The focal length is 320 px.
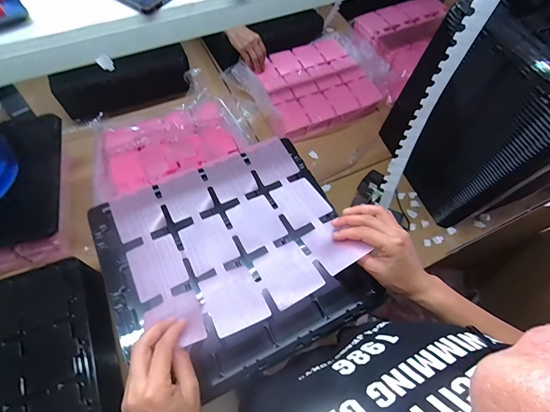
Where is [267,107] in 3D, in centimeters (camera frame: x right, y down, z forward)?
(-2.0, -27.4, 89.5)

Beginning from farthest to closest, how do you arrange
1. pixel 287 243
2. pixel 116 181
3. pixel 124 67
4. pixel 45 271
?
pixel 124 67
pixel 116 181
pixel 45 271
pixel 287 243

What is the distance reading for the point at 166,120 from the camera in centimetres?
87.0

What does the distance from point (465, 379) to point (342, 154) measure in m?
0.707

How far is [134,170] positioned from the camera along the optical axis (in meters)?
0.790

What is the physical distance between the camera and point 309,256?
466 mm

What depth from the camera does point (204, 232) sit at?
50.8 cm

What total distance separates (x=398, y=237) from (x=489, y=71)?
37.1cm

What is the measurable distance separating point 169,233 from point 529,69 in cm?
65.9

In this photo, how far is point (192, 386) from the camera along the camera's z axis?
0.352 metres

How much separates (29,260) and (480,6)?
0.933 metres

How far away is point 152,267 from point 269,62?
29.16 inches

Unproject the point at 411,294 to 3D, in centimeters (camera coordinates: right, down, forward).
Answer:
(18.6, 12.0, 43.6)

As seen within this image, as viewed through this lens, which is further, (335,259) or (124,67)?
(124,67)

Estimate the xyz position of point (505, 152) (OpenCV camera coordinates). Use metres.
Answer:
(0.443, -0.103, 0.619)

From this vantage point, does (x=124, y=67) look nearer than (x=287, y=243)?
No

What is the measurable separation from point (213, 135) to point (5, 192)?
1.516 ft

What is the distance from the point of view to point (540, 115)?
526mm

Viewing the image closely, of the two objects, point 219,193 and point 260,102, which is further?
point 260,102

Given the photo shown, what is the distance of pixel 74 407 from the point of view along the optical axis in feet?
1.722

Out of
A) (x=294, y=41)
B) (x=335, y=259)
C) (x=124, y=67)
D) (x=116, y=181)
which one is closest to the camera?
(x=335, y=259)

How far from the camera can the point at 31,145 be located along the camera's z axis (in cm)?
73.0

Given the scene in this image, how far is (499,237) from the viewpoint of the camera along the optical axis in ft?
4.149
